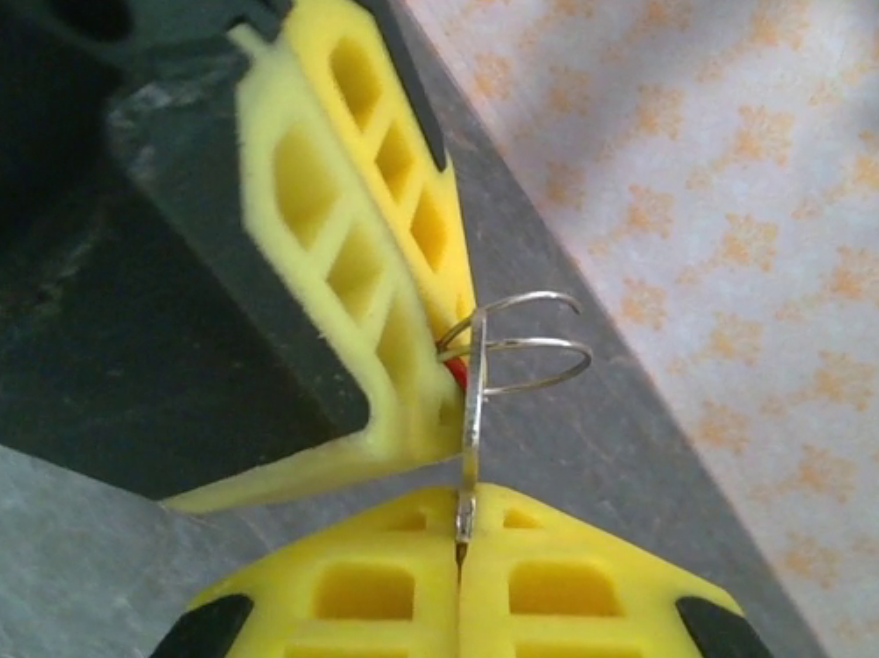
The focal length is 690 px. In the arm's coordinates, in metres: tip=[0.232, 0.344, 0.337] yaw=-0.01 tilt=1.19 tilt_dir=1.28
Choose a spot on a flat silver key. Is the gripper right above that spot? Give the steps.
Flat silver key: pixel (467, 444)
Spot straight below the gripper: below the image
Gap right in the image ≈ -0.005 m
Gap up in the image ≈ 0.007 m
Image right, in the arm's axes = (cos(yaw), sin(yaw)) = (cos(-0.01), sin(-0.01)) = (1.000, -0.010)
Image up, in the arm's axes = (-sin(yaw), cos(yaw)) = (0.010, 1.000)
Move = gap right * image right + gap up * image up = -0.005 * (1.000, -0.010) + 0.007 * (0.010, 1.000) = (-0.005, 0.007) m
Goal = tip + move = (0.232, 0.344) + (-0.005, 0.007) = (0.227, 0.351) m
Length of the move = sqrt((-0.005)^2 + 0.007^2) = 0.009 m
Lined up (within 0.02 m)? 0.009 < 0.02, so yes
